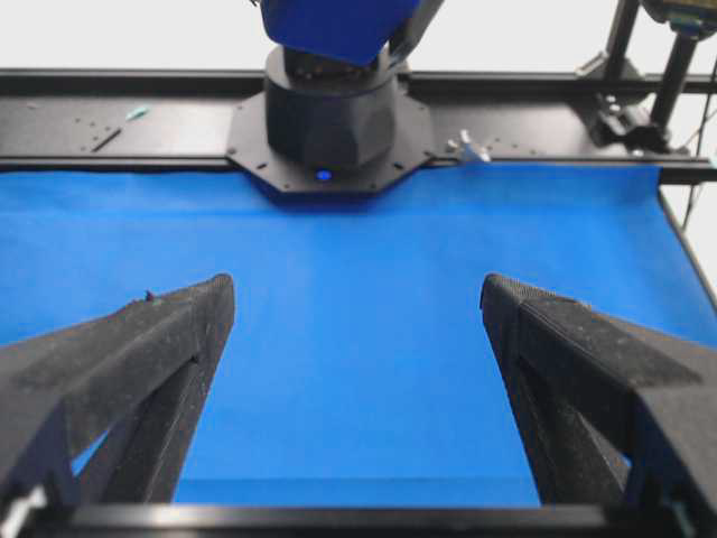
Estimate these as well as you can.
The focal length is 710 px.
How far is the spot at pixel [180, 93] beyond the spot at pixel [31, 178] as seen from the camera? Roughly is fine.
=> About 13 cm further away.
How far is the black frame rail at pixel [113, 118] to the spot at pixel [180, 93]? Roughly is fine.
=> 8 cm
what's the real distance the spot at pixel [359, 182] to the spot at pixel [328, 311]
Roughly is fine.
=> Looks like 14 cm.
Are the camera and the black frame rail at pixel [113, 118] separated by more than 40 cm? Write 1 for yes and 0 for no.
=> 1
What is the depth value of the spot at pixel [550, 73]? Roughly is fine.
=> 81 cm or so.
